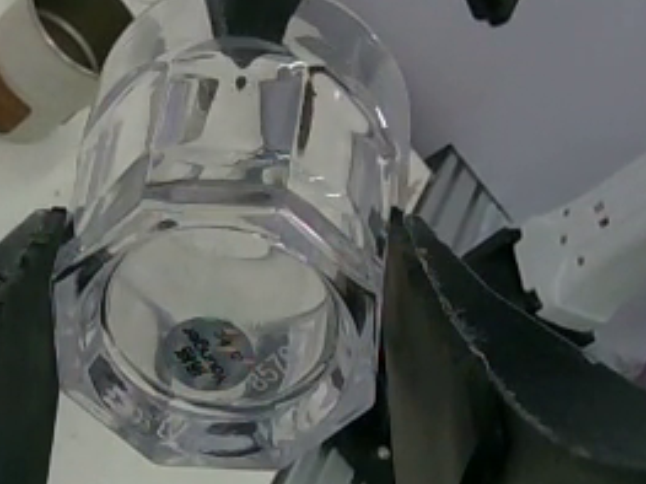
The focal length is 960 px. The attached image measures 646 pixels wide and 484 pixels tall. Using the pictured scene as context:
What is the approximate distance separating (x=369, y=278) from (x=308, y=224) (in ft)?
0.038

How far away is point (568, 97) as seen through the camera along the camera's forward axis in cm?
88.4

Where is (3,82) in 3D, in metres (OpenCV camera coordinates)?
(-0.175, -0.087, 0.510)

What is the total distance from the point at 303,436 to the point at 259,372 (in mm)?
14

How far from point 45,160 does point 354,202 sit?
45.0cm

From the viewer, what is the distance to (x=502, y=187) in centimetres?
95.3

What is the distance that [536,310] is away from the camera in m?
0.615

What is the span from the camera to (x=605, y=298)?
614 mm

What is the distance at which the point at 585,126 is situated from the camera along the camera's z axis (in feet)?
2.931

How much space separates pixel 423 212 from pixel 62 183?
14.68 inches

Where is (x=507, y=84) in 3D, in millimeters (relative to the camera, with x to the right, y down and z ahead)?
(172, -148, 896)

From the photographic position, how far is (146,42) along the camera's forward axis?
0.543ft

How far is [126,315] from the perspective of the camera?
0.131 metres

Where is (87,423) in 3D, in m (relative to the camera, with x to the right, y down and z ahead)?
(-0.122, 0.092, 0.504)

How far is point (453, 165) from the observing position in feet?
3.059

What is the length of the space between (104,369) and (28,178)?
434 mm

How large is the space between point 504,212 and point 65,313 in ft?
2.816

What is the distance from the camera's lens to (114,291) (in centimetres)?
12.9
